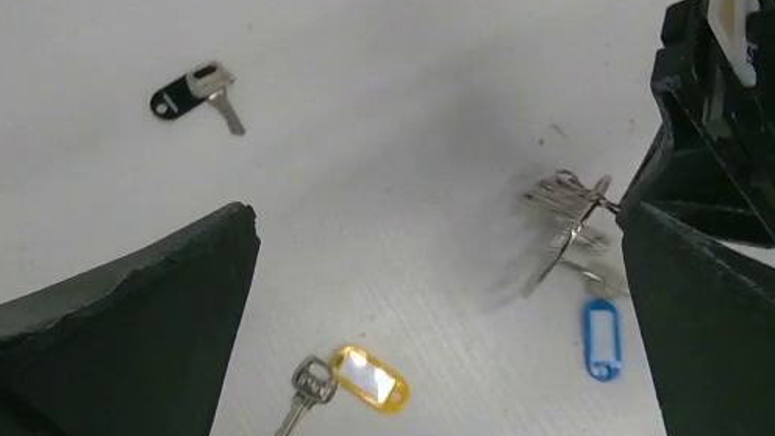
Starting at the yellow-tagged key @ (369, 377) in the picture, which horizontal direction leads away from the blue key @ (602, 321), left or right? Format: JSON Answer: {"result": "left"}
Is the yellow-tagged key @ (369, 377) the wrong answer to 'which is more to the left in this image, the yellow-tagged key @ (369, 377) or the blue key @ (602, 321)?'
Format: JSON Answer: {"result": "no"}
